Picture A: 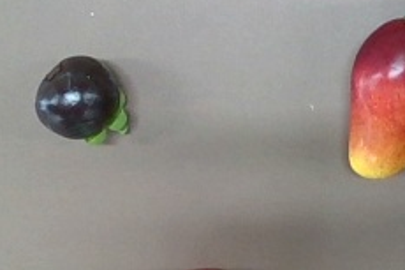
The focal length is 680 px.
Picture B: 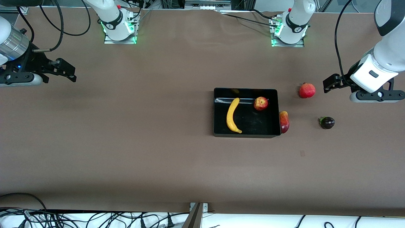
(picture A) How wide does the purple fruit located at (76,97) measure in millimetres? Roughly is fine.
65
